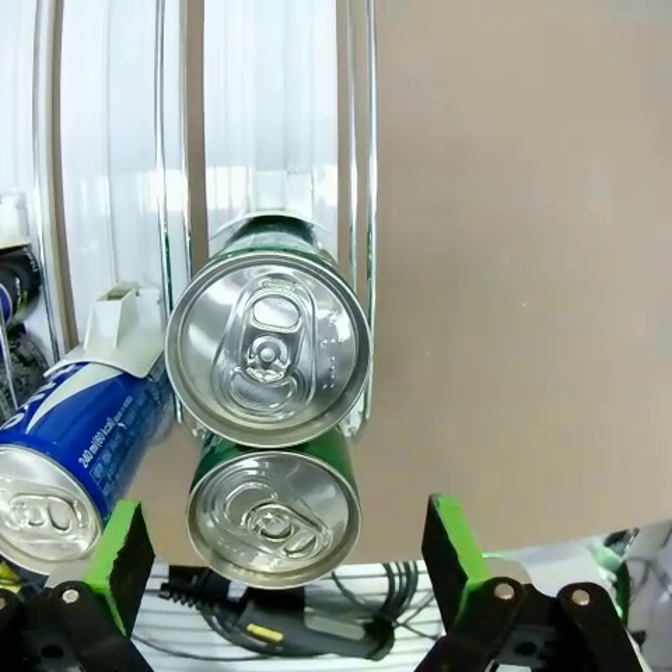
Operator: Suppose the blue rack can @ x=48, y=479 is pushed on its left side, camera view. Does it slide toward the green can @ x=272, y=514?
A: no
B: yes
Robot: B
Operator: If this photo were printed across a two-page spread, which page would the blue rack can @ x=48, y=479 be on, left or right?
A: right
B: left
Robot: B
